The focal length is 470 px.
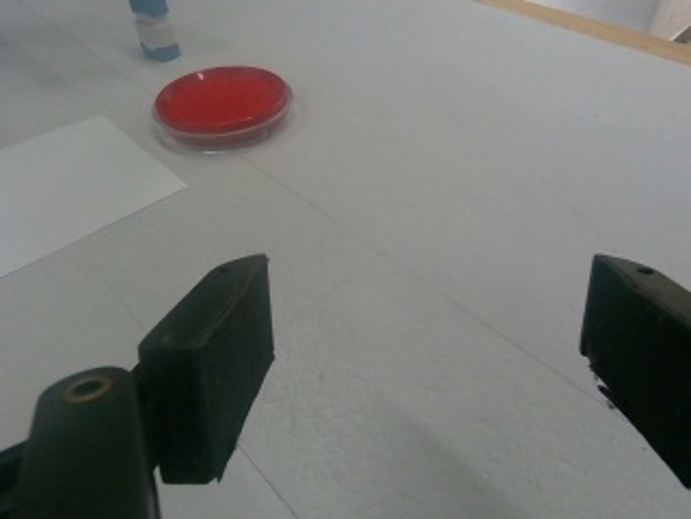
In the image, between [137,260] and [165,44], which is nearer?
[137,260]

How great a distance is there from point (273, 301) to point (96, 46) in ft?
1.005

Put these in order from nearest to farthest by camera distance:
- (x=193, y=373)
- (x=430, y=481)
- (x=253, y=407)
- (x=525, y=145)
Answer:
(x=193, y=373) < (x=430, y=481) < (x=253, y=407) < (x=525, y=145)

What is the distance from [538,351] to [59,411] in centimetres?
14.8

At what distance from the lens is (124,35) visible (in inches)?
15.37

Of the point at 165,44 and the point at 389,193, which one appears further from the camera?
the point at 165,44

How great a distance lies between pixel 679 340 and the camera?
6.9cm

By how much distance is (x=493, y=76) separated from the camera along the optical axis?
318 mm

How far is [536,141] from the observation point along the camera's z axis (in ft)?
0.856

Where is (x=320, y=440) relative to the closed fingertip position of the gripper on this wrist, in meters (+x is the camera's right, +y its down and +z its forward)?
(-0.026, 0.048, 0.037)

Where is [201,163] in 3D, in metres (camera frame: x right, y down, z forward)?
(-0.076, -0.051, 0.257)

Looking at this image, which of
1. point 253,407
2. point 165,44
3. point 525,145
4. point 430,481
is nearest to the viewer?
point 430,481

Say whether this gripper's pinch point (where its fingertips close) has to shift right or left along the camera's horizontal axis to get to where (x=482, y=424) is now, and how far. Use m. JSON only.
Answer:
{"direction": "right", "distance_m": 0.026}

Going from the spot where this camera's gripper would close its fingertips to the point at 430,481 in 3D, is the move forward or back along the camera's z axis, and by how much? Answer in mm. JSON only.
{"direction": "forward", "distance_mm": 26}

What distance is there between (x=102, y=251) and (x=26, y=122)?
143mm

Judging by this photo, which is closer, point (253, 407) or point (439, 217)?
point (253, 407)

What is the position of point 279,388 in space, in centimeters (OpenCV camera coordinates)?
(-2.2, 4.4, 16.2)

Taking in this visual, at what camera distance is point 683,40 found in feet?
5.805

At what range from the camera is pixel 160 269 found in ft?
0.669

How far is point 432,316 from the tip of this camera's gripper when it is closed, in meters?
0.071

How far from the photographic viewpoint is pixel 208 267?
203 millimetres

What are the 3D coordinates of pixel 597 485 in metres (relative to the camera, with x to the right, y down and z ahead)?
(0.075, 0.067, 0.132)

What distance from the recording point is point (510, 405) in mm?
151

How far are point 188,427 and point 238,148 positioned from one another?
216 millimetres

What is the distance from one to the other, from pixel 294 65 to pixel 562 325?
0.858 feet

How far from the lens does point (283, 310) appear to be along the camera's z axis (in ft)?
0.607

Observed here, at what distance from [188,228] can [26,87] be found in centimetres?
20.4
